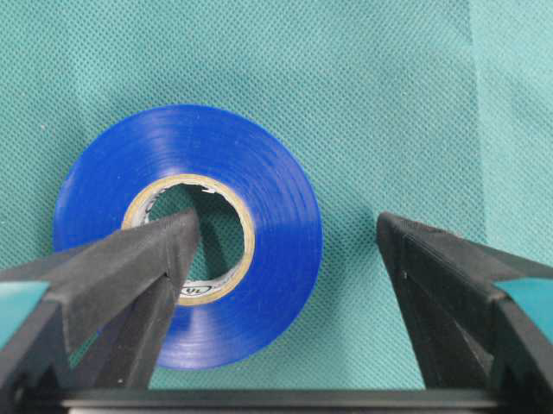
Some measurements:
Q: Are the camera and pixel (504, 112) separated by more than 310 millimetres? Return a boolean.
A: false
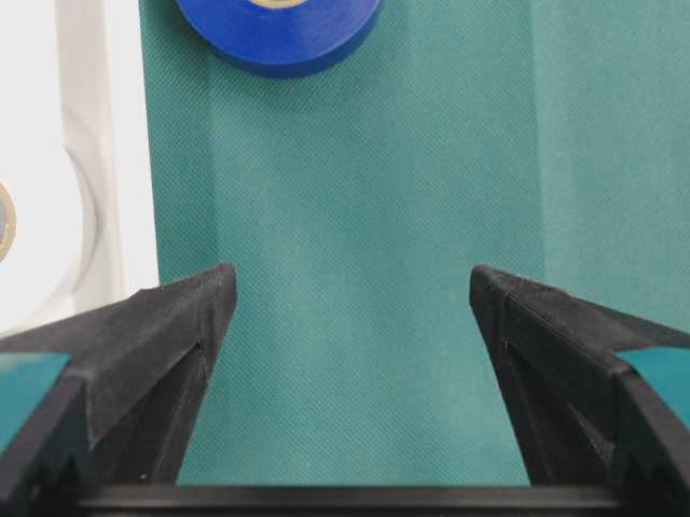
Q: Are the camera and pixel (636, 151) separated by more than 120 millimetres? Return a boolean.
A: true
